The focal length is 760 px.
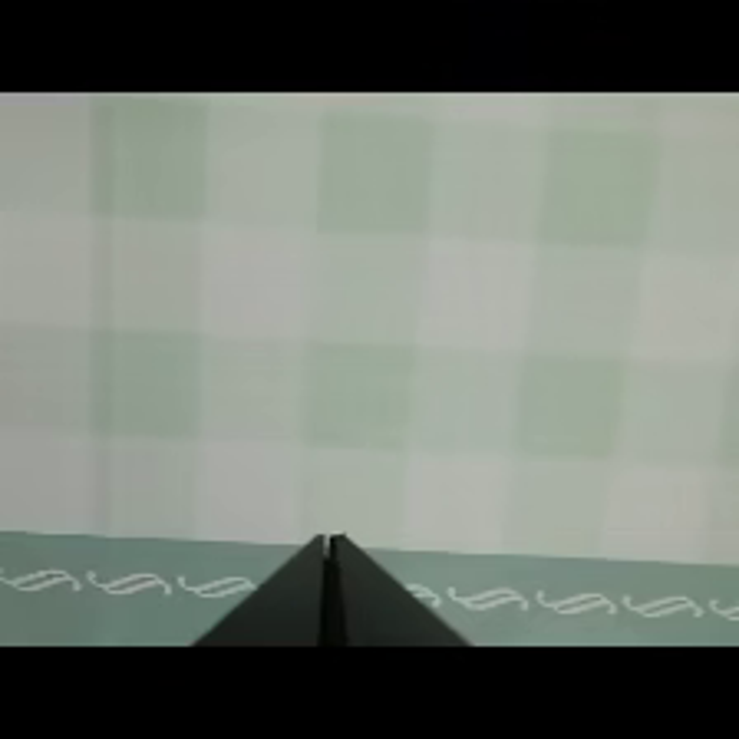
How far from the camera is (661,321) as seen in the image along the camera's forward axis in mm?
295

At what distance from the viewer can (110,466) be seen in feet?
0.985

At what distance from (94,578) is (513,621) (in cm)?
17.4

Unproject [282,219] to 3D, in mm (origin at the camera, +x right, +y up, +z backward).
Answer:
(-15, 72, -283)

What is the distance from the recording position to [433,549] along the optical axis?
0.309 metres

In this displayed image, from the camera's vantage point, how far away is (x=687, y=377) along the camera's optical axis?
30.0 cm

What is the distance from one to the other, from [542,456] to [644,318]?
66 millimetres

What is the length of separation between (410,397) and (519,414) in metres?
0.044

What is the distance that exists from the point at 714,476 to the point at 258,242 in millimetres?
206

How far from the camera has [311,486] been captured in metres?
0.303

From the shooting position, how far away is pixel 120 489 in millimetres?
302

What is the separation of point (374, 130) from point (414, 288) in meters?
0.060

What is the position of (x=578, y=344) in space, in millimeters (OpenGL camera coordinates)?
(101, 26, -296)

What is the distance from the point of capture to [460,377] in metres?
0.297

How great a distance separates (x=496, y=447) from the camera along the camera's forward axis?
0.302 metres

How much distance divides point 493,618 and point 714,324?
146 millimetres

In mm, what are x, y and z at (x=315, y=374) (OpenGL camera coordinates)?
(-2, 14, -295)

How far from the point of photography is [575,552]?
0.312 meters
